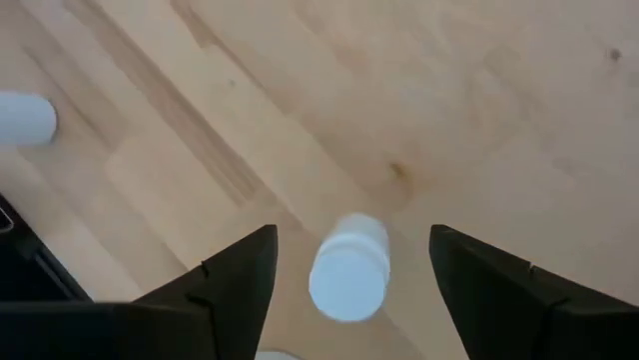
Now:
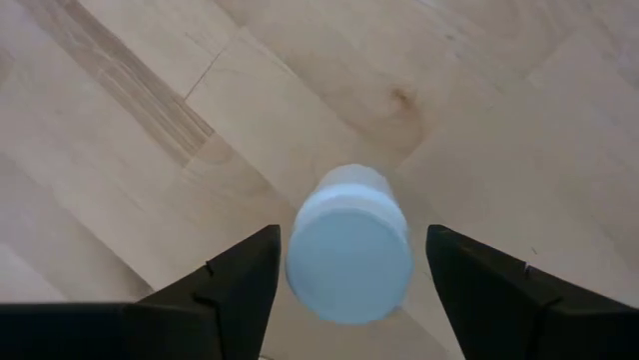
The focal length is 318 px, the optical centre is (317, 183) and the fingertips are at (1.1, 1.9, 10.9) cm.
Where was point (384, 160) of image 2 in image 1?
[383, 211]
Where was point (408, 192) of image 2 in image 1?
[400, 236]
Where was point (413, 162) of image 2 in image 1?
[404, 214]
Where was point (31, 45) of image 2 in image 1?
[145, 117]
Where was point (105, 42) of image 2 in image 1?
[193, 117]
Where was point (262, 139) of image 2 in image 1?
[297, 191]
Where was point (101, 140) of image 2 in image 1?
[183, 184]
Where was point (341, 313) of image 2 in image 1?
[343, 313]
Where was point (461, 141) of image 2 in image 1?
[440, 202]
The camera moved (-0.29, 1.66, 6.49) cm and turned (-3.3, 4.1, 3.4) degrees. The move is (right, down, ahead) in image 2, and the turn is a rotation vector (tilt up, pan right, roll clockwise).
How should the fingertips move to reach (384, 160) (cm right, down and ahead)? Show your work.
In image 1: (383, 211)
Lens distortion: small
Corrected for the turn = (383, 211) rotated by (3.3, -4.1, -3.4) degrees = (360, 189)
Disparity in y = 189 - 160 = 29 px
Pixels from centre = 189 - 183 = 6 px
Depth = (focal length * move down - pixels from centre * move ahead) / disparity = (318 * 1.66 - 6 * 6.49) / 29 = (527.88 - 38.94) / 29 = 488.94 / 29 = 16.9 cm
Right of the camera = (x - centre x) * depth / focal length = (384 - 317) * 16.9 / 318 = 3.6 cm
Down from the camera = (y - centre y) * depth / focal length = (160 - 183) * 16.9 / 318 = -1.2 cm
Offset = (right, down, depth) - fingertips = (3.6, -1.2, 16.9) - (1.1, 1.9, 10.9) = (2.5, -3.1, 6.0) cm
Between the fingers? no
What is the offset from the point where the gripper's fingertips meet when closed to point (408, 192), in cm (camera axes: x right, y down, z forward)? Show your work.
In image 1: (400, 236)
Lens distortion: small
Corrected for the turn = (400, 236) rotated by (3.3, -4.1, -3.4) degrees = (378, 212)
Disparity in x = 378 - 408 = -30 px
Pixels from centre = 378 - 317 = 61 px
Depth = (focal length * move right - pixels from centre * move ahead) / disparity = (318 * (-0.29) - 61 * 6.49) / (-30) = (-92.22 - 395.89) / (-30) = -488.11 / (-30) = 16.3 cm
Right of the camera = (x - centre x) * depth / focal length = (408 - 317) * 16.3 / 318 = 4.7 cm
Down from the camera = (y - centre y) * depth / focal length = (192 - 183) * 16.3 / 318 = 0.5 cm
Offset = (right, down, depth) - fingertips = (4.7, 0.5, 16.3) - (1.1, 1.9, 10.9) = (3.6, -1.4, 5.4) cm
Between the fingers? no
